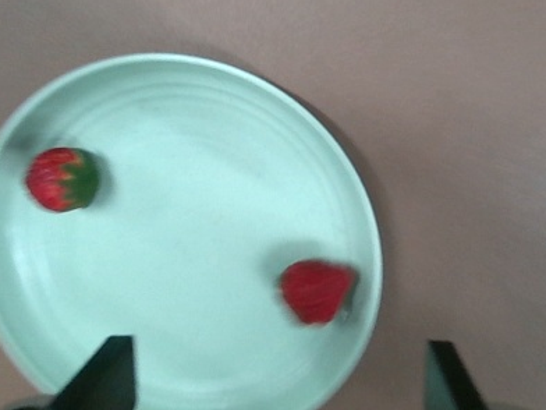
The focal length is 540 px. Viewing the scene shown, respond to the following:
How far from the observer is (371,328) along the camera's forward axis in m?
0.26

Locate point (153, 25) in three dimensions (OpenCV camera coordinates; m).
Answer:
(-0.057, -0.086, 0.259)

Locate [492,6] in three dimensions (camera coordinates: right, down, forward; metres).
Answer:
(0.100, -0.090, 0.233)

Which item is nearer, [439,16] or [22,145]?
[439,16]

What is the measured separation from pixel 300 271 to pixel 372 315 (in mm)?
41

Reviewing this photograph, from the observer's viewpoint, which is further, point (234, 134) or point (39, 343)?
point (39, 343)

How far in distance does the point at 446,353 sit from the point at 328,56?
0.15 meters

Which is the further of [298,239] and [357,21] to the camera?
[298,239]

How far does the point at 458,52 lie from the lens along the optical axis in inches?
9.48

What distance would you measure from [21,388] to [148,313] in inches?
3.87

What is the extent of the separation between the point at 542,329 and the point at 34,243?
0.27 m

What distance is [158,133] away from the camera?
0.879ft

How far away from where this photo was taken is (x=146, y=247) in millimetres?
287

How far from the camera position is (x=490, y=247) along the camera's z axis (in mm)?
264

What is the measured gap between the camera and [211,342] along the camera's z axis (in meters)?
0.29

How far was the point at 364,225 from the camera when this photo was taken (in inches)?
9.78

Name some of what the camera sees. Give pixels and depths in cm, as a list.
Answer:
- plate (185, 248): 28.4 cm

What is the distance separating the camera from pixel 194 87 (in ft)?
0.83
